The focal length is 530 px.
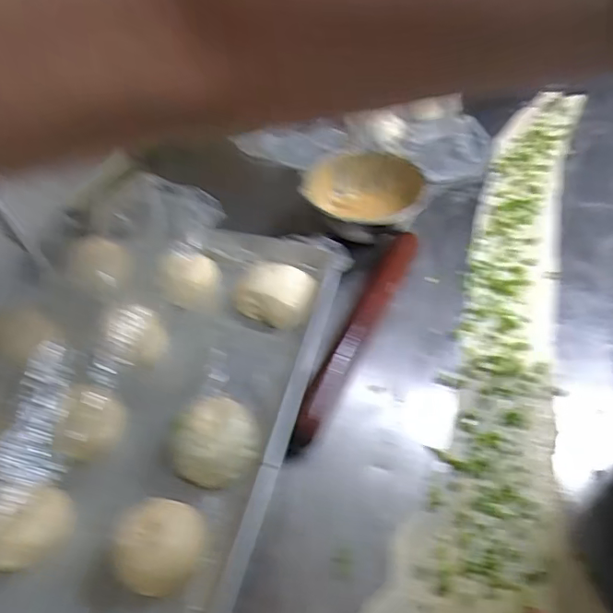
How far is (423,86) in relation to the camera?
164 mm

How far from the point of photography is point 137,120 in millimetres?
163

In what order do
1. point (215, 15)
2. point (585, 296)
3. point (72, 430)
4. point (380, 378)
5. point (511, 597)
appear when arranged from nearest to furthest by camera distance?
1. point (215, 15)
2. point (511, 597)
3. point (72, 430)
4. point (380, 378)
5. point (585, 296)

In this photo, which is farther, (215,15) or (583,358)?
(583,358)

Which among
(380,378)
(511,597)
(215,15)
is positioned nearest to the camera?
(215,15)

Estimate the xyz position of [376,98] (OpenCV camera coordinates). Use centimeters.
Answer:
(2.2, -6.6, 16.8)

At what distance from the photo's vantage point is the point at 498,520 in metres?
0.470

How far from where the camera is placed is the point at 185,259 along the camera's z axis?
2.105ft

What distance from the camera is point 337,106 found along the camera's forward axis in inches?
6.71

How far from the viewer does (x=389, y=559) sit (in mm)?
451

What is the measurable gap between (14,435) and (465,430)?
0.416 meters

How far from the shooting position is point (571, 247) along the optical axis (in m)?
0.705

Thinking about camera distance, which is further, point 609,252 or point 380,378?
point 609,252

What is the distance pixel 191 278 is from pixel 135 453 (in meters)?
0.216

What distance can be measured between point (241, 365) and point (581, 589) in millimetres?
377

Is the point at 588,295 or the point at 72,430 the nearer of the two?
the point at 72,430

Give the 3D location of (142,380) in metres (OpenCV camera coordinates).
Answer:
(-0.172, 0.077, 0.557)

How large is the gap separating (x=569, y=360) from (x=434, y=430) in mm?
178

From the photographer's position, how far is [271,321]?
0.633m

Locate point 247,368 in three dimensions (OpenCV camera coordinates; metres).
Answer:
(-0.066, 0.069, 0.596)

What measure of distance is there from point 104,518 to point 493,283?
1.666 ft

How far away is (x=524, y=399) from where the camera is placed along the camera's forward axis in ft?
1.818

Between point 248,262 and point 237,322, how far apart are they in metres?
0.082
